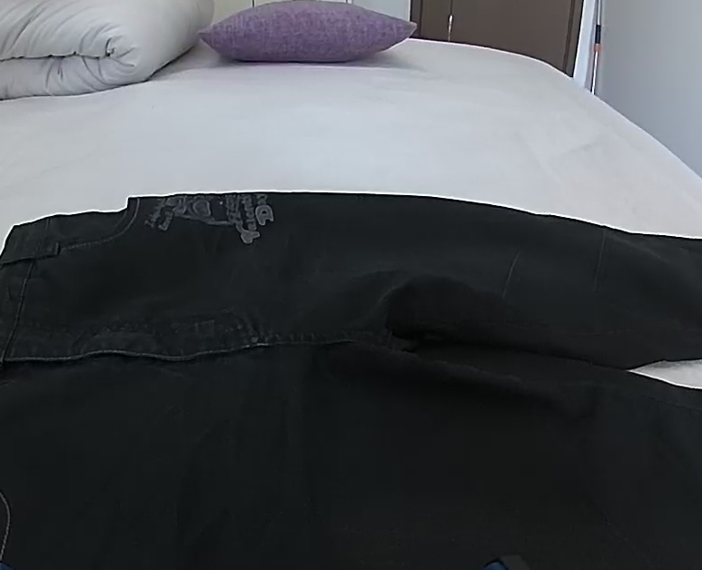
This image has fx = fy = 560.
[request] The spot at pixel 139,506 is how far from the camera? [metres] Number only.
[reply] 0.220
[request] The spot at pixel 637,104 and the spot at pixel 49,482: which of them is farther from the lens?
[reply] spot at pixel 637,104
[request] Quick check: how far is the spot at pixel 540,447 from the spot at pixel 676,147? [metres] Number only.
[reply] 2.123
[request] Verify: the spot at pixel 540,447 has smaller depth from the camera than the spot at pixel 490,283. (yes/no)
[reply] Yes.
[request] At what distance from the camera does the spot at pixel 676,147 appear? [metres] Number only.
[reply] 1.891
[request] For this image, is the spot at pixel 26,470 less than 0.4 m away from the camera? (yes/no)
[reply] Yes.
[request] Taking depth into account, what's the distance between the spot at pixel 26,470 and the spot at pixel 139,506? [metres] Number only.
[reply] 0.064
